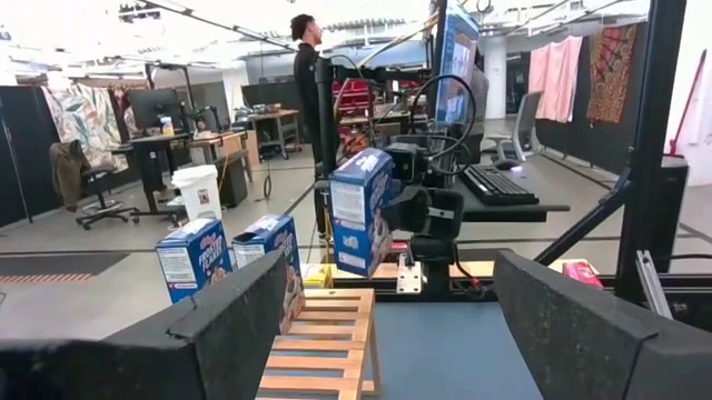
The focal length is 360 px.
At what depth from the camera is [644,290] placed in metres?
0.634

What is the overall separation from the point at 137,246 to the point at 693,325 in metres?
3.815

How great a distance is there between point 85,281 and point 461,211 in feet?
10.661

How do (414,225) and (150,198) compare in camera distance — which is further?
(150,198)

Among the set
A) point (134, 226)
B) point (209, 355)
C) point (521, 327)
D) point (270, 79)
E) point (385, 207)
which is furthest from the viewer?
point (270, 79)

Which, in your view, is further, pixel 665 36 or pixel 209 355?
pixel 665 36

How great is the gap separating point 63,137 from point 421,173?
219.90 inches

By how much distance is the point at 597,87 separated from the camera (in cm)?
447.8

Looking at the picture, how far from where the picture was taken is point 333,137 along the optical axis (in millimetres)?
1199

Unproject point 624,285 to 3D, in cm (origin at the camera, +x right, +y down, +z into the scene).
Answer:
(50.3, 15.5, 67.6)

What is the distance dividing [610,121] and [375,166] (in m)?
4.969

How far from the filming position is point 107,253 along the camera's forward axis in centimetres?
323.7

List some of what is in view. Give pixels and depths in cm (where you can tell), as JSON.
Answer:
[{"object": "person", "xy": [306, 67]}, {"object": "held box", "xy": [359, 211], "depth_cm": 39.3}, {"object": "shelf", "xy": [323, 333], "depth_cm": 40.5}]

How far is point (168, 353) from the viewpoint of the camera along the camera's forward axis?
0.173ft

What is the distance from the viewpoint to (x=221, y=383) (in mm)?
69

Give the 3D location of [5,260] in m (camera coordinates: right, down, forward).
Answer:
(-3.251, 0.525, 3.279)

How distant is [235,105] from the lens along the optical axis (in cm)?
543.5

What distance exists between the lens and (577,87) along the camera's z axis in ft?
16.038
